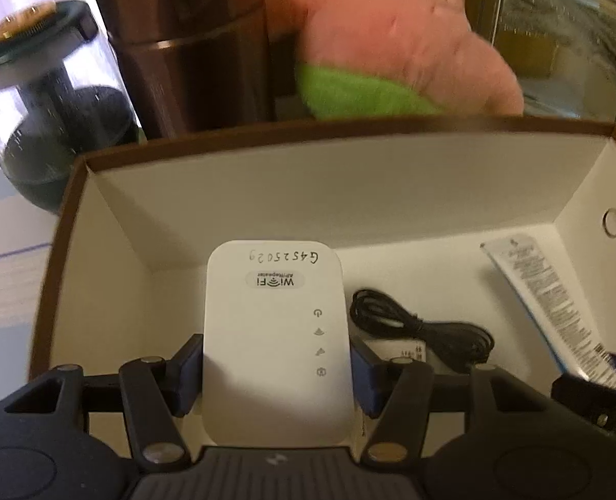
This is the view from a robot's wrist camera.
1. distance camera the spot at <375, 486>
1) 5 cm
2) 8 cm
3) 4 cm
4) 3 cm
1)
2. What's the depth of the spot at <334, 213> in this frame?
1) 23 cm
2) 11 cm
1)
3. Work out how far the spot at <182, 151> is from the camera's viewpoint.
1) 36 cm
2) 17 cm
3) 8 cm
4) 75 cm
2)
4. What depth does the camera see the spot at <523, 334> at?
1) 44 cm
2) 23 cm
3) 6 cm
4) 12 cm
2)
5. What's the distance from my viewpoint to the spot at <390, 34>?
1) 14 cm
2) 23 cm
2)
